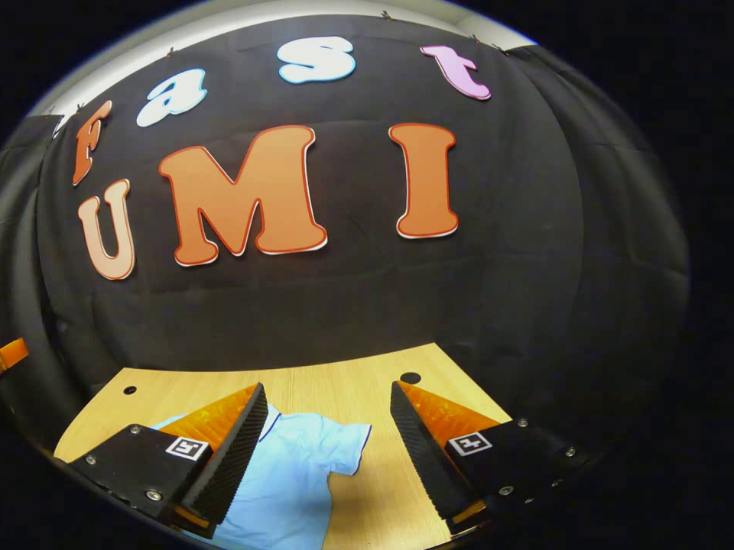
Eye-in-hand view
The estimated depth of pixel (476, 257) from the camera is sixty-one centimetres.
A string stretched from pixel (158, 387) to pixel (217, 164) would measure seventy-four centimetres.
Looking through the camera, pixel (217, 164) is about thirty-nine centimetres away.
For pixel (227, 120) versus pixel (158, 387), closer to the camera is pixel (227, 120).
The distance between the camera and pixel (315, 139) comes out to forty-two centimetres.
Measured in 3D, the distance from pixel (315, 139) to pixel (367, 139) is eleven centimetres.
The range from the camera to pixel (113, 283) is thirty-nine centimetres.
